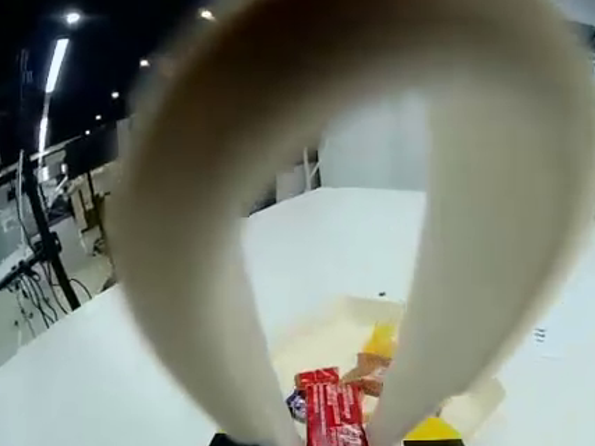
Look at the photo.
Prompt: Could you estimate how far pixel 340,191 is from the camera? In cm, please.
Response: 99.0 cm.

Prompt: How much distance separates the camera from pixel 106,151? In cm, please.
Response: 219.3 cm.

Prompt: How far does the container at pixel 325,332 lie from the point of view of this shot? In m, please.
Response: 0.295 m.

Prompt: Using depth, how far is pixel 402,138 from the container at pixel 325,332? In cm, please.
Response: 238.8 cm.

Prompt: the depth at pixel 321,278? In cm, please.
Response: 43.9 cm.

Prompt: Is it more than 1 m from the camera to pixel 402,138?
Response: Yes.

